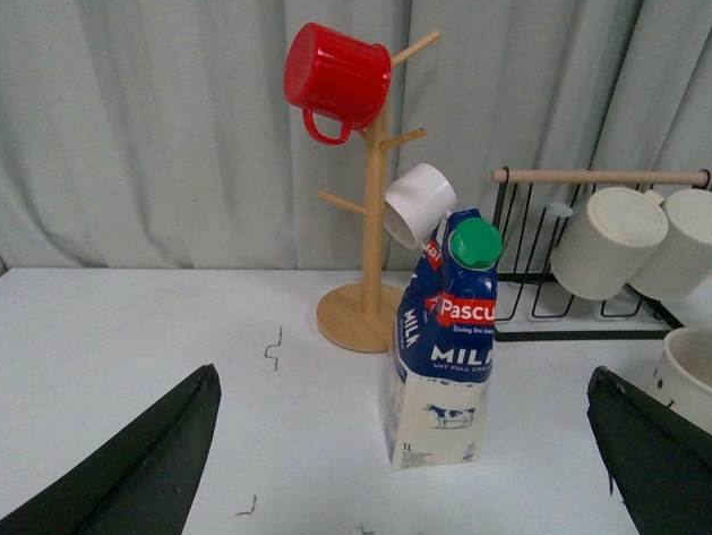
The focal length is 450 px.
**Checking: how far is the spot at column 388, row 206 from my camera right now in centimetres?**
47.5 centimetres

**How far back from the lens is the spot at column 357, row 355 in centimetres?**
48.8 centimetres

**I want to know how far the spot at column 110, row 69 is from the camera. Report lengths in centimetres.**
46.8 centimetres

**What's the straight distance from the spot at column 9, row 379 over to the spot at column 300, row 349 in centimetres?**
29.3 centimetres

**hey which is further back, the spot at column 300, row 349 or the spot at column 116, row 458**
the spot at column 300, row 349

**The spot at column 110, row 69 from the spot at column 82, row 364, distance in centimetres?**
30.9 centimetres

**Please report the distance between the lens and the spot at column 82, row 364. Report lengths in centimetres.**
46.7 centimetres

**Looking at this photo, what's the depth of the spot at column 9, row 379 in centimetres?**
44.8 centimetres

